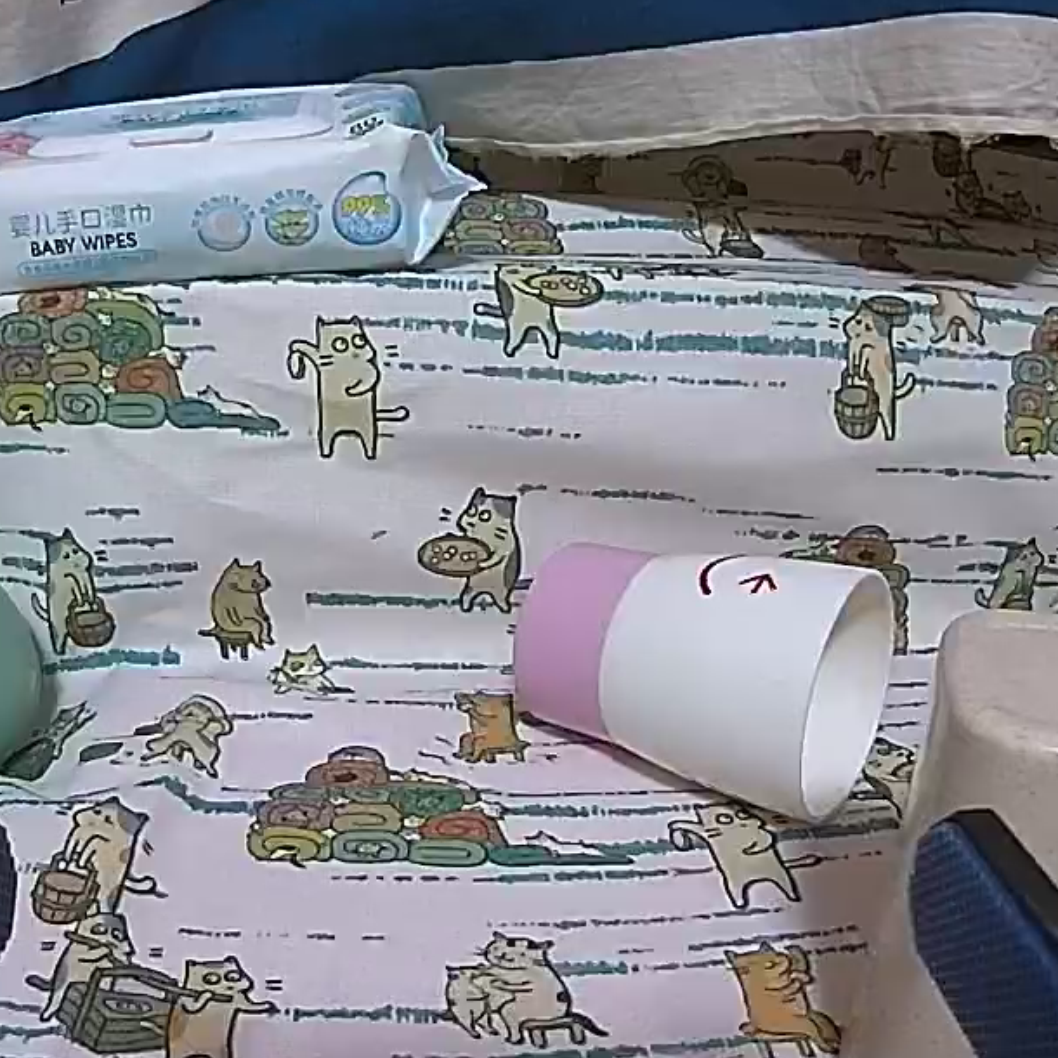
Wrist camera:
Cropping away the half of the image without the pink-and-white cup, which half would be kept, left or right? Answer: right
To put the pink-and-white cup dead centre, is aiming the camera a bit more to the right the correct fix? Answer: yes
